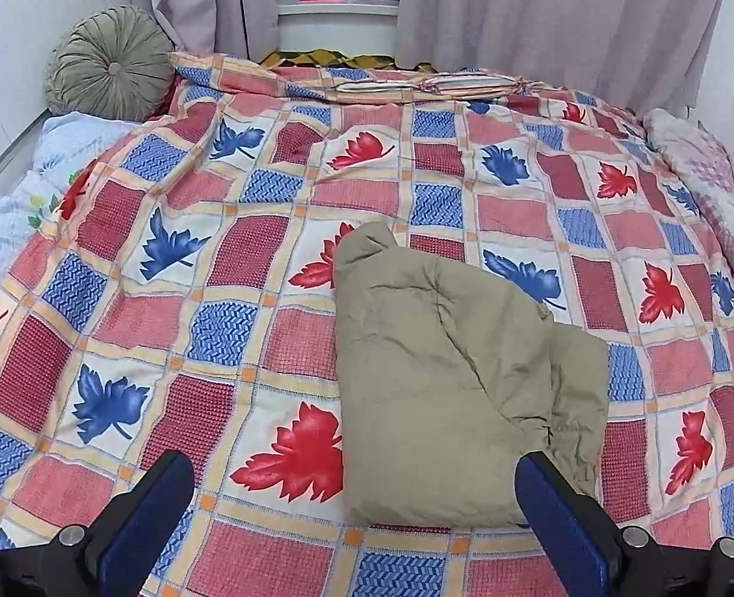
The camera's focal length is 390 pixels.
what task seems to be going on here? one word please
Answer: folding
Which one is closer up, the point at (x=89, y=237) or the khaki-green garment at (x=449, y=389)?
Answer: khaki-green garment at (x=449, y=389)
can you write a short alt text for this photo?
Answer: A gripper reaches over a padded khaki item lying on a bed with a colourful leaf-patterned cover.
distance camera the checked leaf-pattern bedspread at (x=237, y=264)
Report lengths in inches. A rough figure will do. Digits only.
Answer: 22
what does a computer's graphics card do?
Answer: It processes and produces the images shown on the screen.
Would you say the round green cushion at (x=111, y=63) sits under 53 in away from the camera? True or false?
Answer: True
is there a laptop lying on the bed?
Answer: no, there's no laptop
